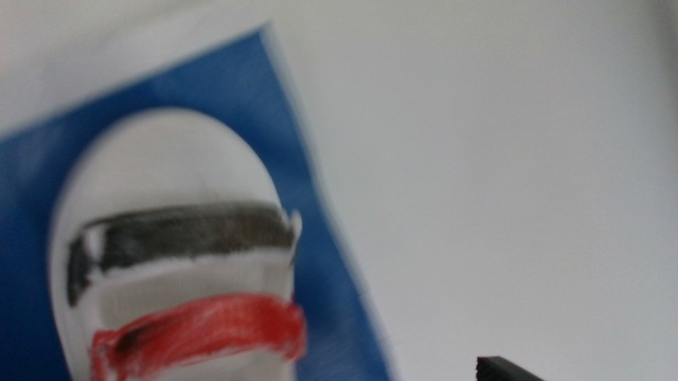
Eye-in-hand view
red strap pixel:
(x=208, y=330)
